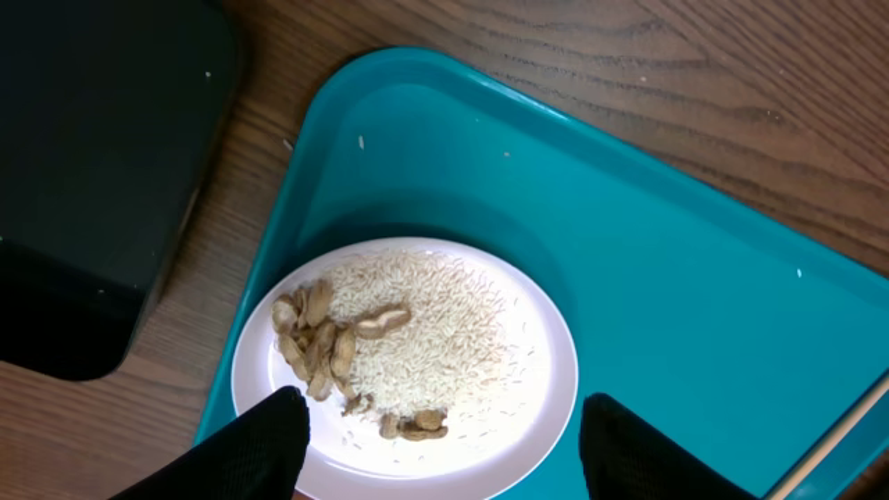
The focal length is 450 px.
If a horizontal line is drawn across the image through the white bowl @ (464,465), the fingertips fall above it.
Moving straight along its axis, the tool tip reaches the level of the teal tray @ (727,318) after 149 millimetres.
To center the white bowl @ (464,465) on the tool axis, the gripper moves 12 millimetres to the right and 174 millimetres down.
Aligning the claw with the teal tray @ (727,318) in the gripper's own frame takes 166 millimetres to the right and 80 millimetres down.
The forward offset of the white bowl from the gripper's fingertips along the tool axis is 124 millimetres.
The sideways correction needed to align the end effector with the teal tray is 166 millimetres to the right.
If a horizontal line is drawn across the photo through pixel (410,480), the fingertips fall above it.
